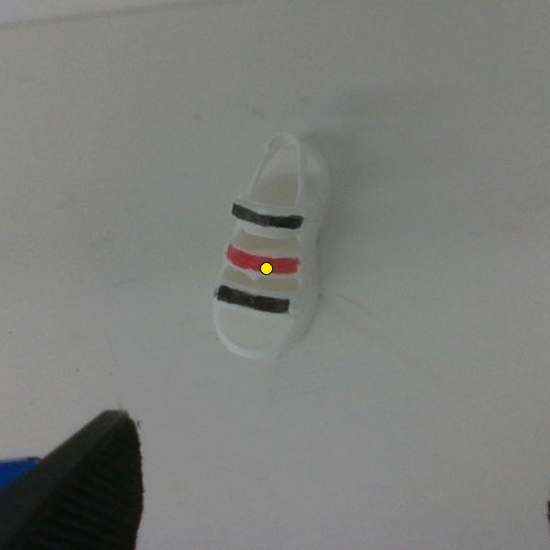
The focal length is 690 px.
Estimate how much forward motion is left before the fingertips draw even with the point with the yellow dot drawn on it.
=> 24.1 cm
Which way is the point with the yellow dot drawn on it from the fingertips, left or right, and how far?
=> left: 2.9 cm
